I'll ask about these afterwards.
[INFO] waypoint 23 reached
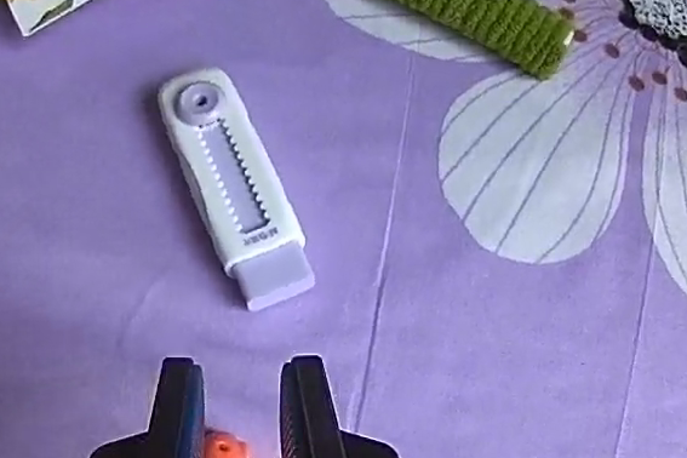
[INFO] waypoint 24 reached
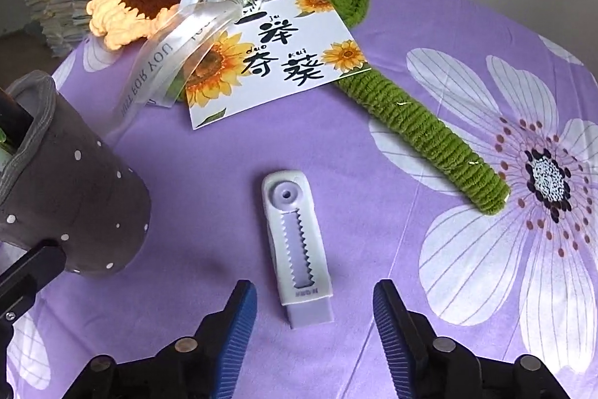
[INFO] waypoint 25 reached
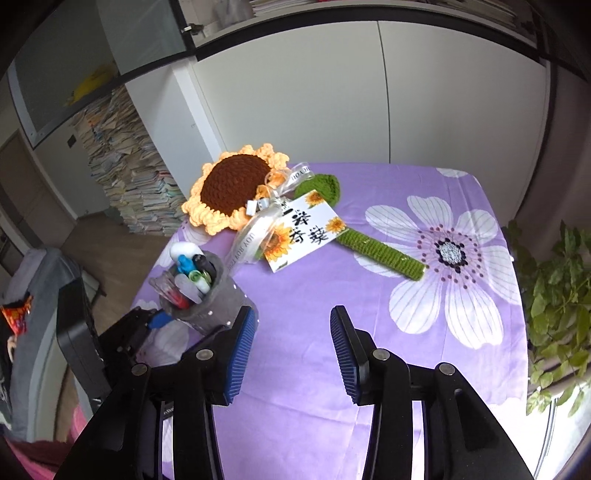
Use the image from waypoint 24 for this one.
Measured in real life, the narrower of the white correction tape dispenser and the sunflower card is the white correction tape dispenser.
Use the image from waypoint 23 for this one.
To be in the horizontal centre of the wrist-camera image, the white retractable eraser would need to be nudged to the right.
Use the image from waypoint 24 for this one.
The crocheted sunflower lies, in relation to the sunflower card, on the left side of it in the image.
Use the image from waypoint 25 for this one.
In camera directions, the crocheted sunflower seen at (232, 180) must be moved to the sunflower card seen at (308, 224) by 11.8 centimetres right, 7.8 centimetres down and 4.1 centimetres back.
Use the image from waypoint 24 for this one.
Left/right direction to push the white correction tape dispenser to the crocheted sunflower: left.
